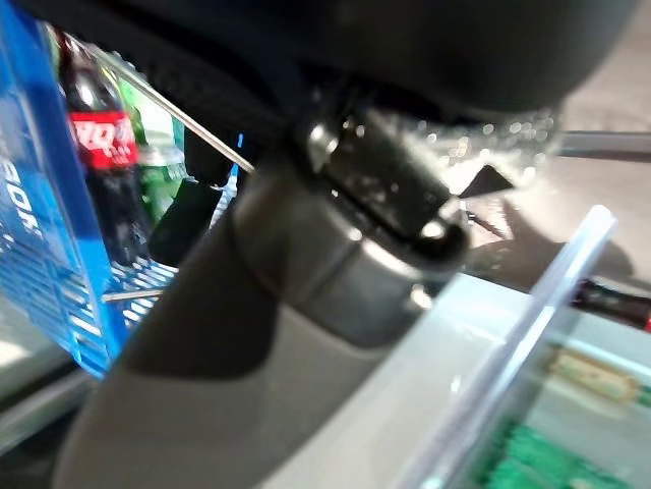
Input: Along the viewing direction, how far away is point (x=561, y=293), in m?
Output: 0.460 metres
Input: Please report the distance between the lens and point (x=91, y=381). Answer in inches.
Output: 17.3 inches
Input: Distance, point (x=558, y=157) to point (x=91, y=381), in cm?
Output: 114.3 centimetres
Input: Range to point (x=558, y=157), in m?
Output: 0.843 metres
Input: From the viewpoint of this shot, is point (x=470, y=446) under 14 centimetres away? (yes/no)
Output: No
